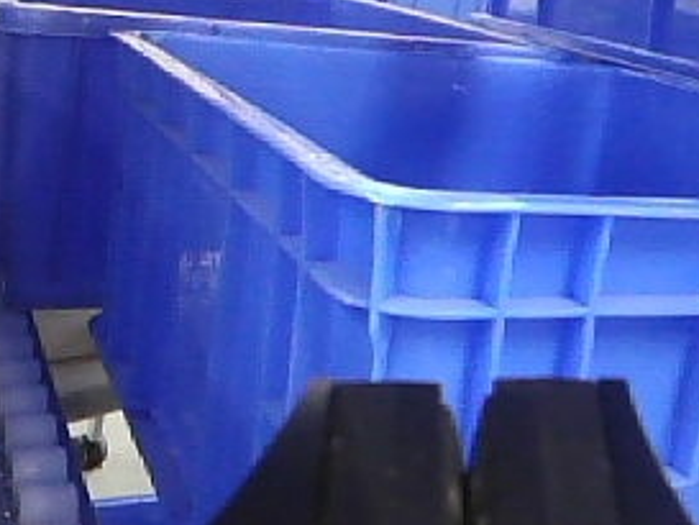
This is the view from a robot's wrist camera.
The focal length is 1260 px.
**Question:** In three-dimensional space, how far apart are the point at (293, 124) and the point at (331, 44) in centimetres?
**Answer:** 5.1

**Question:** What depth does the camera see the point at (482, 370) at in centimetres?
**Answer:** 32.4

**Question:** Camera-to-point at (47, 70) range in centimetres?
**Answer:** 68.3

**Question:** Is the point at (293, 124) at a shallower depth than the point at (154, 252)? True or false?
**Answer:** false

